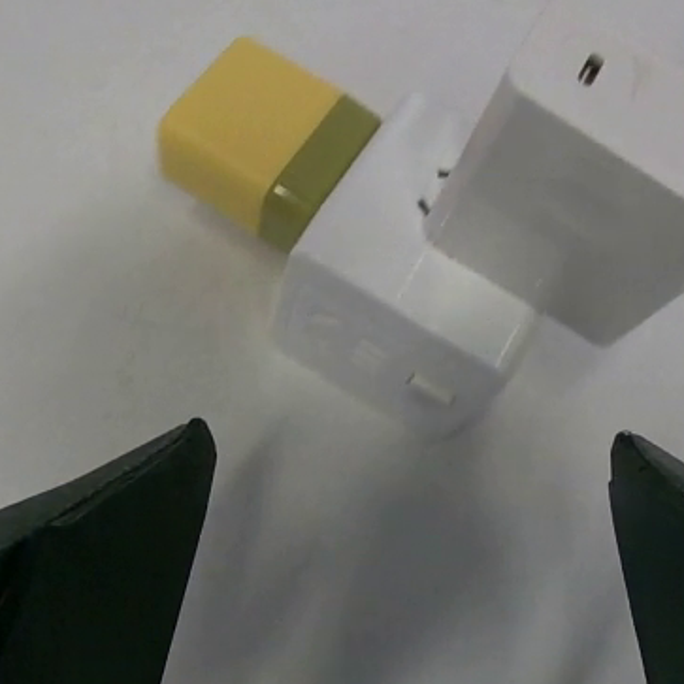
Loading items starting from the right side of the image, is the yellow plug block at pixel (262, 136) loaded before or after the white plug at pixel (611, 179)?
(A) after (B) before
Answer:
(A) after
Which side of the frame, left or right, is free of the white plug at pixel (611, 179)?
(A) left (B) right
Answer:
(A) left
